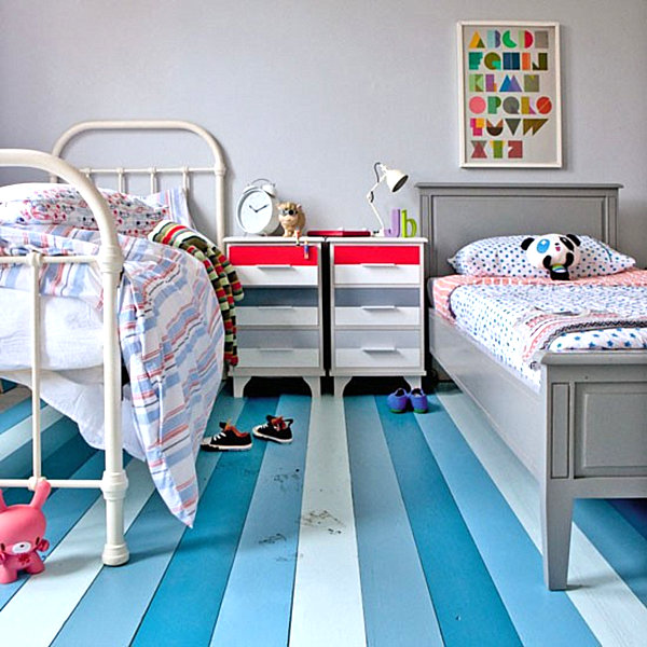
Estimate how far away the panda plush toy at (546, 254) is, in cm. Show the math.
Edge pixels: (520, 246), (580, 246)
Physical span across the view ≈ 24.7 cm
Apparent span = 580 − 520 = 60 px
Focal length ≈ 730 px
Depth = focal length × physical span ÷ apparent span = 730 × 24.7 ÷ 60 = 300.5 cm
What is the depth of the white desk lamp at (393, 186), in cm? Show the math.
Edge pixels: (406, 173), (381, 235)
Physical span across the view ≈ 30.4 cm
Apparent span = √((406 − 381)² + (235 − 173)²) = 67 px
Depth = focal length × physical span ÷ apparent span = 730 × 30.4 ÷ 67 = 331.2 cm
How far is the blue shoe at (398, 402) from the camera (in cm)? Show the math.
Edge pixels: (400, 387), (400, 413)
Physical span across the view ≈ 10.0 cm
Apparent span = 413 − 387 = 26 px
Depth = focal length × physical span ÷ apparent span = 730 × 10.0 ÷ 26 = 280.8 cm
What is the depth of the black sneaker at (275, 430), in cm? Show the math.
Edge pixels: (252, 429), (292, 437)
Physical span across the view ≈ 13.6 cm
Apparent span = √((292 − 252)² + (437 − 429)²) = 41 px
Depth = focal length × physical span ÷ apparent span = 730 × 13.6 ÷ 41 = 242.1 cm
